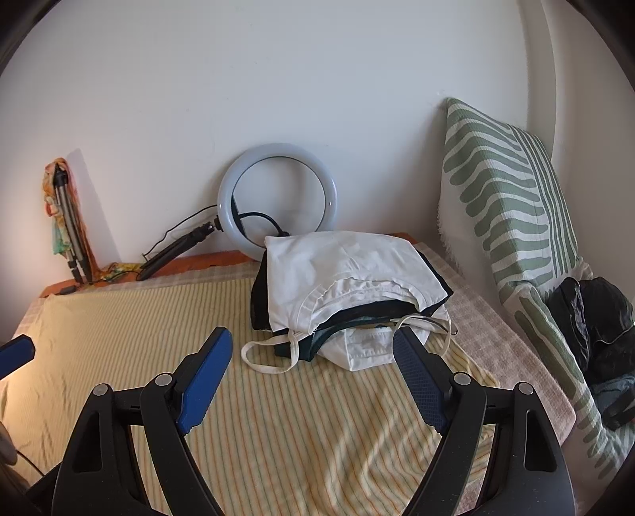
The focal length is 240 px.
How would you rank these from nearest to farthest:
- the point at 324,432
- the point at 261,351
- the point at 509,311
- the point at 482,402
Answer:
the point at 482,402 < the point at 324,432 < the point at 261,351 < the point at 509,311

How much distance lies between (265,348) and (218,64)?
523 millimetres

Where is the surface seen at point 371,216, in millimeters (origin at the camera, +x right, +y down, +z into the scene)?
(146, -114, 614)

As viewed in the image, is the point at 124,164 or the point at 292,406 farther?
the point at 124,164

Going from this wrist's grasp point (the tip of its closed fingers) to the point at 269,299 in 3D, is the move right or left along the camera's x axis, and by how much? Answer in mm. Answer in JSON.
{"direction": "left", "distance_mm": 57}

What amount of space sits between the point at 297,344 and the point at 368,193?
16.74 inches

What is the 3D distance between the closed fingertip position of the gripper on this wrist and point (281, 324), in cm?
16.1

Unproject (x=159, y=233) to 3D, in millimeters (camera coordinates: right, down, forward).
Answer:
(-364, -62, 487)

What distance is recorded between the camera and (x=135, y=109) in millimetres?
330

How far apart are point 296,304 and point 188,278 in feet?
0.920

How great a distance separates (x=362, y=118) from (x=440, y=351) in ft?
1.596

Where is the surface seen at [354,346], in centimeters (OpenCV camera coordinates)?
(5.0, 10.9, 29.4)

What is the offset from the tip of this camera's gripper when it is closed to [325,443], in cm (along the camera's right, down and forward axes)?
(1.0, 15.7, 7.6)

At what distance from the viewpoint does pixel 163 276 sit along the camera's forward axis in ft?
1.480

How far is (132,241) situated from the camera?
472 millimetres

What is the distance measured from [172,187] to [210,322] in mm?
308

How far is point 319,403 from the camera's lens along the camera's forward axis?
0.816 feet

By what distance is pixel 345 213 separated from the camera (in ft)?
1.934

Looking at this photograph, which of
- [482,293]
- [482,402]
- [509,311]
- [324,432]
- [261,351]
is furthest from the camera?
[482,293]

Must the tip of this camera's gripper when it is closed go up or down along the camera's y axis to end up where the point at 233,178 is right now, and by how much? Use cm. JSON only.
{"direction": "up", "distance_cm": 20.0}

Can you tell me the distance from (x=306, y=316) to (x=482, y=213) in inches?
17.84

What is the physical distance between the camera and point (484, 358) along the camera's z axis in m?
0.276

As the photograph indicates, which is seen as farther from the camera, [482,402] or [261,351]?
[261,351]

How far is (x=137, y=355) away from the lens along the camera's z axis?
0.284 metres

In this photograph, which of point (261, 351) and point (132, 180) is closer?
point (261, 351)

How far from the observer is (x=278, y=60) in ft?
1.203

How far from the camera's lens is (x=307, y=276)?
0.319 m
